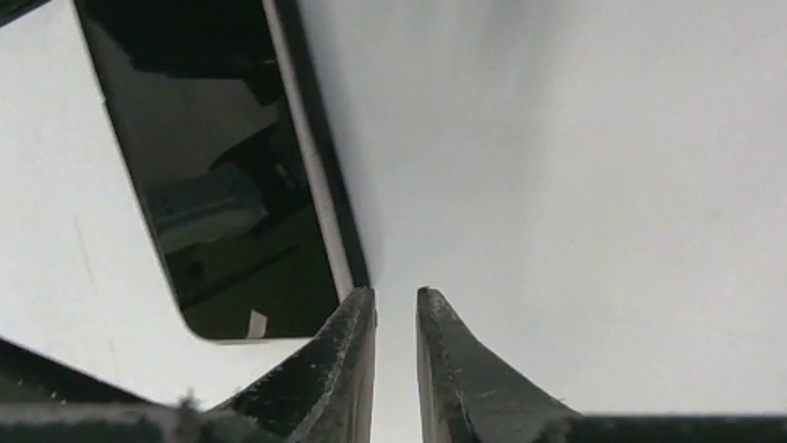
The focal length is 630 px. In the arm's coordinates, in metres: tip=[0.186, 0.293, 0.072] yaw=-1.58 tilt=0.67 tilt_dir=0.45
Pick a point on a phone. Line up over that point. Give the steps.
Phone: at (206, 107)
Going straight down, the gripper lands at: (449, 224)
Offset right in the image ~ -0.078 m
Offset up in the image ~ 0.036 m
Image right, in the arm's axes = (cos(yaw), sin(yaw)) = (cos(-1.58), sin(-1.58)) = (-0.009, -1.000)
Image up, in the arm's axes = (-sin(yaw), cos(yaw)) = (1.000, -0.009)
Move = offset right * image right + offset up * image up = -0.078 * (-0.009, -1.000) + 0.036 * (1.000, -0.009) = (0.037, 0.078) m
Goal = tip + move = (0.186, 0.293) + (0.037, 0.078) = (0.223, 0.371) m
Length of the move = sqrt(0.037**2 + 0.078**2) = 0.086 m
Lined up before moving (within 0.02 m)? 0.086 >= 0.02, so no
